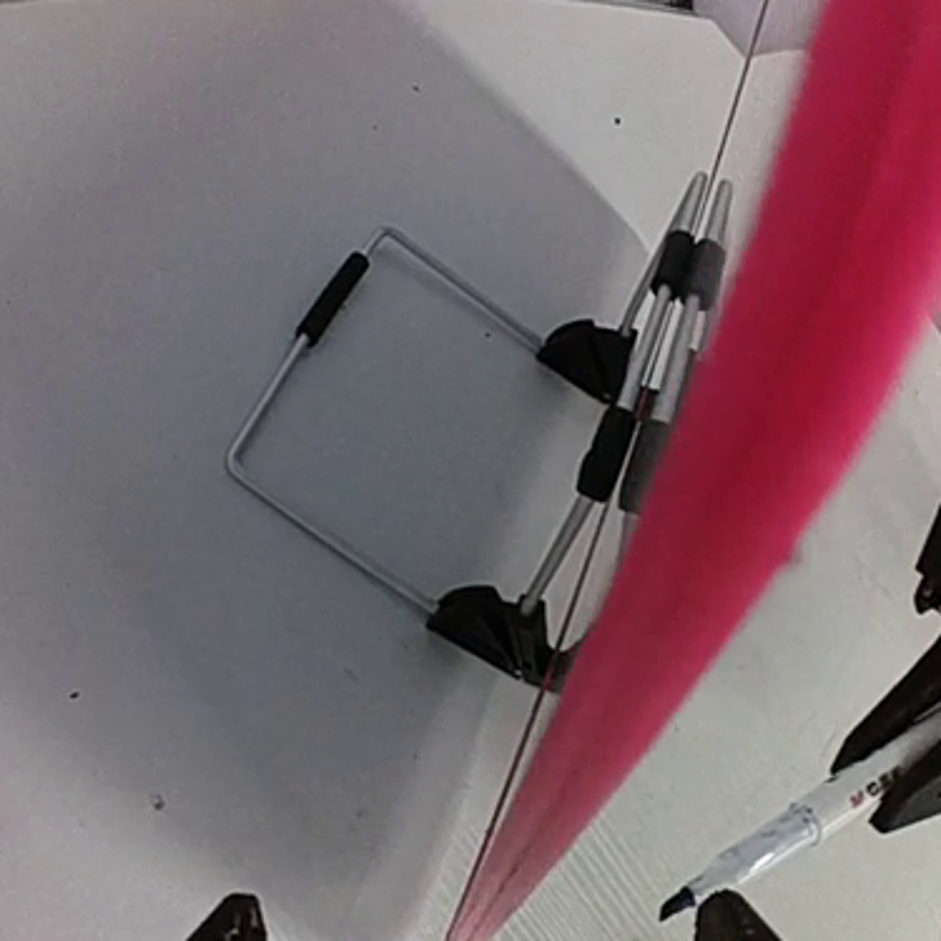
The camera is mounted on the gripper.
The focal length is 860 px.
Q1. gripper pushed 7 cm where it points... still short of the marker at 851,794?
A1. no

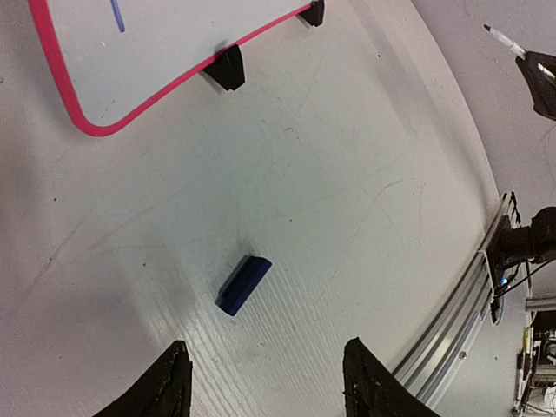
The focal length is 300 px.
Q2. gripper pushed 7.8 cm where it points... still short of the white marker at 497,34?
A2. yes

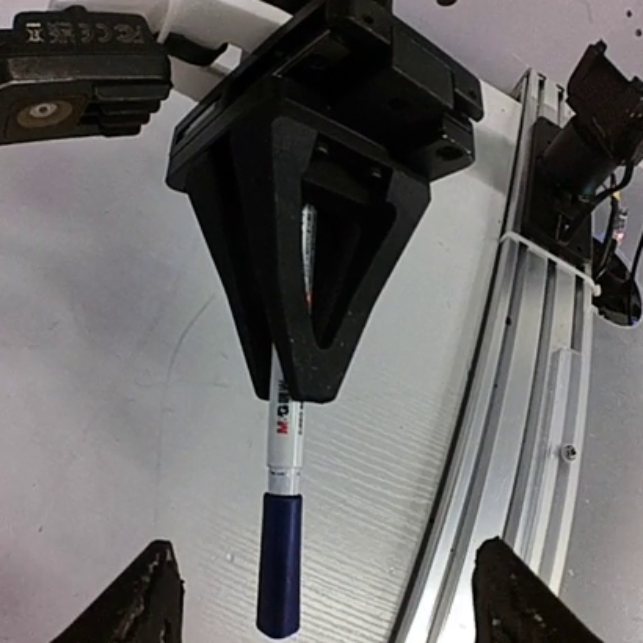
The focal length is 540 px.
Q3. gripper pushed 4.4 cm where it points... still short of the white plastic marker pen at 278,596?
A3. no

